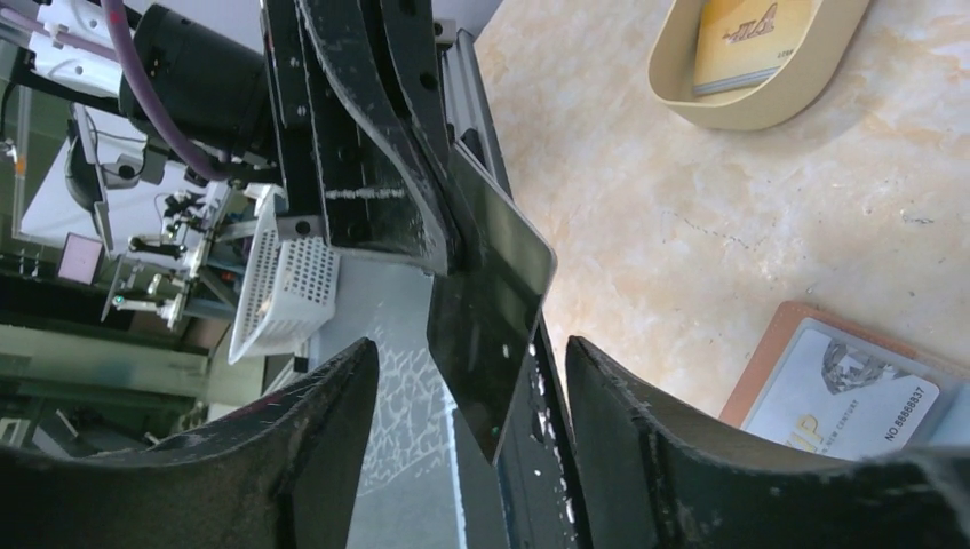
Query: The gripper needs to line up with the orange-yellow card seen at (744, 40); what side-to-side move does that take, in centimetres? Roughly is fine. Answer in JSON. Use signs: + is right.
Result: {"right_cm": 16}
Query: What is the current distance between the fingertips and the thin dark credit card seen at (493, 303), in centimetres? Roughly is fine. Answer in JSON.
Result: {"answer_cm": 2}
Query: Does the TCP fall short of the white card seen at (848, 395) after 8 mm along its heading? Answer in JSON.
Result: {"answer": true}
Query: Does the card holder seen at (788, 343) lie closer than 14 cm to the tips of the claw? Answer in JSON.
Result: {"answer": false}
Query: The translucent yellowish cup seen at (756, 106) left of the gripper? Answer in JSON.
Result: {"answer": false}
